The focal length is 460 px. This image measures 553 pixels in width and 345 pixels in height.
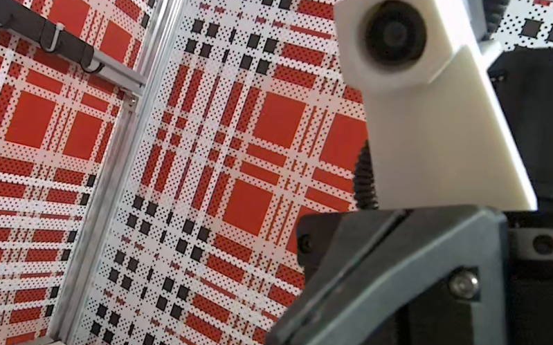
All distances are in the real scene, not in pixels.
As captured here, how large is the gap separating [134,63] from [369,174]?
672 mm

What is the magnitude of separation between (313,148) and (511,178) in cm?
57.6

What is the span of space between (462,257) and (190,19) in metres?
0.761

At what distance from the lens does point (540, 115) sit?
221 mm

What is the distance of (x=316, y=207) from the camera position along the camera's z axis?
0.734 m

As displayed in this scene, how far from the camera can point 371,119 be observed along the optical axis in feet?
0.601

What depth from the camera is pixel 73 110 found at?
692 millimetres

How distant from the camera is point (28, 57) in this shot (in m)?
0.581

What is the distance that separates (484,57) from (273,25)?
64.6 centimetres

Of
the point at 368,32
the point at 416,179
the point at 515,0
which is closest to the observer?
the point at 368,32

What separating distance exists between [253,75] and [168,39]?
0.169 metres

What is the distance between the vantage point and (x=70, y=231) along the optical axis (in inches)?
30.46

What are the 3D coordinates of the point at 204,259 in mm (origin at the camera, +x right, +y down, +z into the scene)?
(-125, 138, 770)

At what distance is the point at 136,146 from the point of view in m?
0.820

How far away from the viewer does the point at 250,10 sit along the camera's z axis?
0.793m

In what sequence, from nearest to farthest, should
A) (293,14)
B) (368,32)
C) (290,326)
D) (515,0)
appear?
(290,326)
(368,32)
(515,0)
(293,14)

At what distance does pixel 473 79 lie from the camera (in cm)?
16.2

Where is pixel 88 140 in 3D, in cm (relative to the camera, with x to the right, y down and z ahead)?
(-31.8, -5.1, 74.6)

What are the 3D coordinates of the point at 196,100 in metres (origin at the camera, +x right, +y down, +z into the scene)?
(-0.142, -0.115, 0.801)

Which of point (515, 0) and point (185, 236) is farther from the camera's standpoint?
point (185, 236)

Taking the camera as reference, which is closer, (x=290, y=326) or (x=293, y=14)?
(x=290, y=326)

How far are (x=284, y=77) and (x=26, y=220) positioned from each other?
460 millimetres
